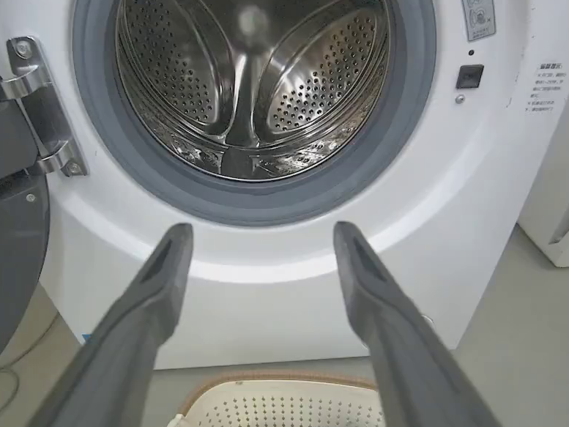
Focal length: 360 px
When point (x=45, y=227) and point (x=347, y=13) are compared by distance to the camera, the closer is point (x=45, y=227).
In camera coordinates, point (x=228, y=198) has a depth of 450 mm.
The real-world distance between point (x=367, y=129) and point (x=45, y=227) is approximately 362 mm.
Measured in 3D, the distance from point (x=228, y=198) to point (x=217, y=341) is 249 mm.
Seen from the camera, point (x=359, y=41) lies at a depth of 679 mm.
